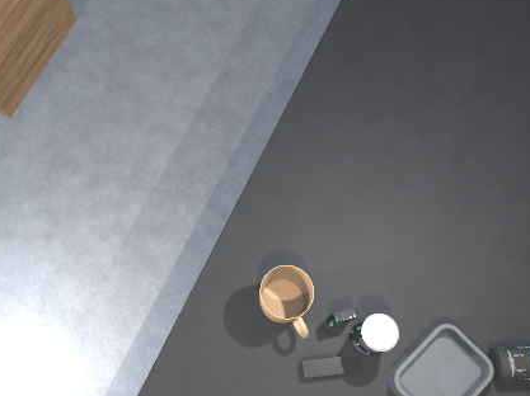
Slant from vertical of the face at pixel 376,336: 90 deg
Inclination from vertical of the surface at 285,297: 90 deg
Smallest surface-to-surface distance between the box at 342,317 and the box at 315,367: 5.5 cm
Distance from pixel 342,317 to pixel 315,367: 11.2 cm
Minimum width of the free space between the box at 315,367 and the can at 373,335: 2.9 cm
